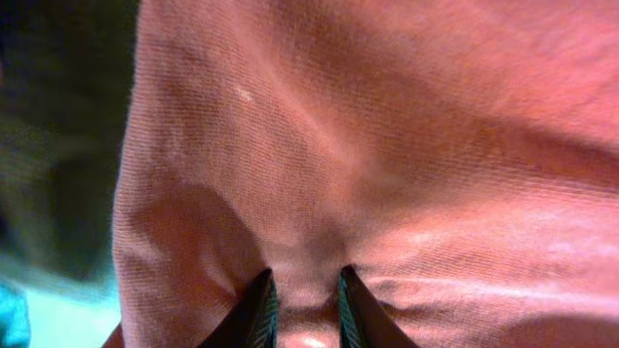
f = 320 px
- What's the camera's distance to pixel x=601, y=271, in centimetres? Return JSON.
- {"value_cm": 8.4}
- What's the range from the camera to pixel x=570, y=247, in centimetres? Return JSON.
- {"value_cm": 8.2}
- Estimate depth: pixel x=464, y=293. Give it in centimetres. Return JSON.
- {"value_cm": 9.2}
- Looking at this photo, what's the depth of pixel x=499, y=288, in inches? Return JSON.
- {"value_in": 3.5}
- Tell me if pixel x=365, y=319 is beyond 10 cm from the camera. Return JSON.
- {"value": false}
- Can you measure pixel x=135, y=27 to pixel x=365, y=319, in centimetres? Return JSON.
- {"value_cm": 8.3}
